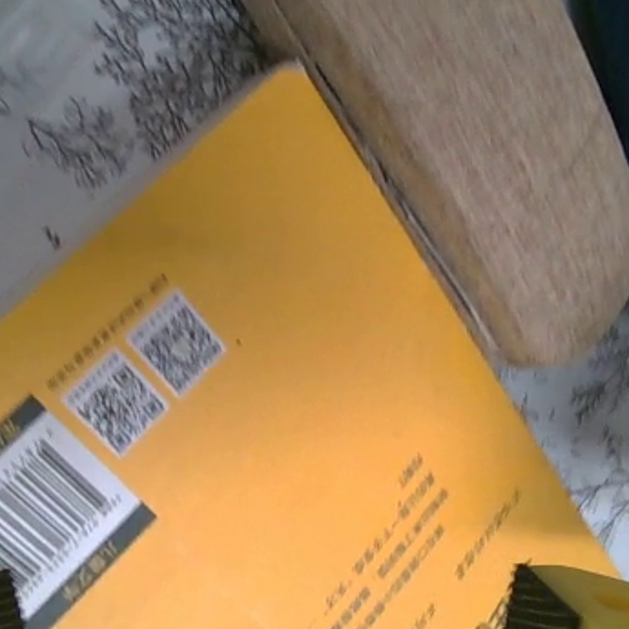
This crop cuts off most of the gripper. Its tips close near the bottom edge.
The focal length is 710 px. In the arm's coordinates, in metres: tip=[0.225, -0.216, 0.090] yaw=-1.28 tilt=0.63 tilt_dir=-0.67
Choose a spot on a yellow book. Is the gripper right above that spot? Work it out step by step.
Yellow book: at (259, 485)
Going straight down, the gripper lands at: (113, 482)
Error right in the picture ≈ 0.033 m
Error up in the picture ≈ -0.007 m
Picture right, in the arm's axes = (cos(yaw), sin(yaw)) = (cos(-1.28), sin(-1.28)) = (0.287, -0.958)
Picture up, in the arm's axes = (-sin(yaw), cos(yaw)) = (0.958, 0.287)
Move = error right · picture right + error up · picture up = 0.033 · (0.287, -0.958) + (-0.007) · (0.958, 0.287) = (0.003, -0.034) m
Goal = tip + move = (0.225, -0.216) + (0.003, -0.034) = (0.228, -0.250) m
Distance to move = √(0.003² + (-0.034)²) = 0.034 m
Lined up (within 0.02 m)? 0.034 ≥ 0.02, so no
